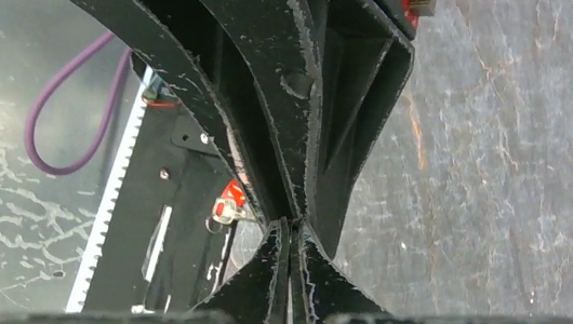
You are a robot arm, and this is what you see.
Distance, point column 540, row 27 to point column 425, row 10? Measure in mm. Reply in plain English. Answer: 447 millimeters or so.
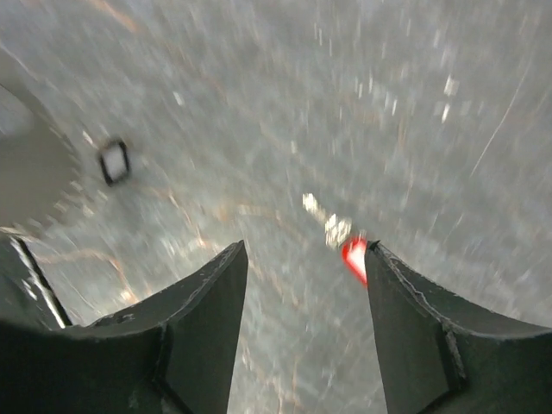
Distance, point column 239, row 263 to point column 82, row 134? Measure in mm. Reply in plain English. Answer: 249 millimeters or so.
